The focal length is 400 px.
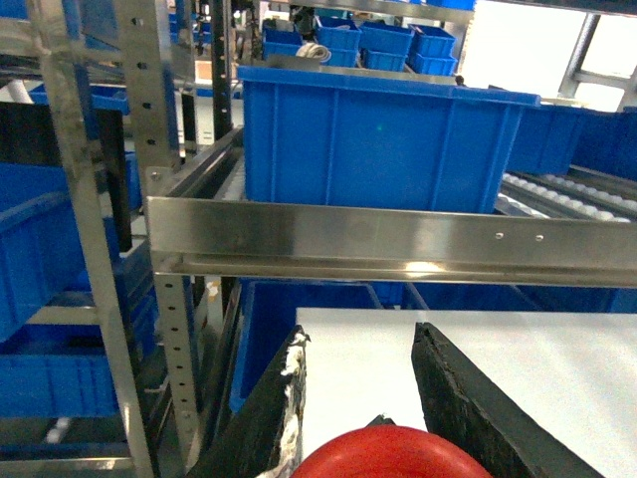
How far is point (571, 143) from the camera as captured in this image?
3.273ft

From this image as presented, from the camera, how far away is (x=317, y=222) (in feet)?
1.56

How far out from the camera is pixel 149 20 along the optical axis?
47.4cm

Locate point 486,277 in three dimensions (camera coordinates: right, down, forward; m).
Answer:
(0.209, 0.038, 0.541)

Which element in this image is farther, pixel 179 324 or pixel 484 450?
pixel 179 324

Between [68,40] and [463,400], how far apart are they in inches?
22.13

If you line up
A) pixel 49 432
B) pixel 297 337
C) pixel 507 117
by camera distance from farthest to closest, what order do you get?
pixel 49 432, pixel 507 117, pixel 297 337

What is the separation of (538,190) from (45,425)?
1183mm

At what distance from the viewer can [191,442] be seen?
0.83 meters

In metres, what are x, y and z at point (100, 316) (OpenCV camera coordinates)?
(-0.362, 0.106, 0.638)

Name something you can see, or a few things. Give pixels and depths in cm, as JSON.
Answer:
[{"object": "red button", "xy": [393, 456], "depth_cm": 6.6}]

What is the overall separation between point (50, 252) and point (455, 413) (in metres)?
0.67

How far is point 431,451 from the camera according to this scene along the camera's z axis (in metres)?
0.07

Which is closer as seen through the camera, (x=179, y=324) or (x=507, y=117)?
(x=507, y=117)

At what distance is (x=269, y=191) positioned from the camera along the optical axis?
47.9 cm

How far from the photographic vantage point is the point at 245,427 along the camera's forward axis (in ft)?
0.22

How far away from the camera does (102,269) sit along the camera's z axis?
596 mm

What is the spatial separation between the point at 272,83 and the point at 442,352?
40.1 cm
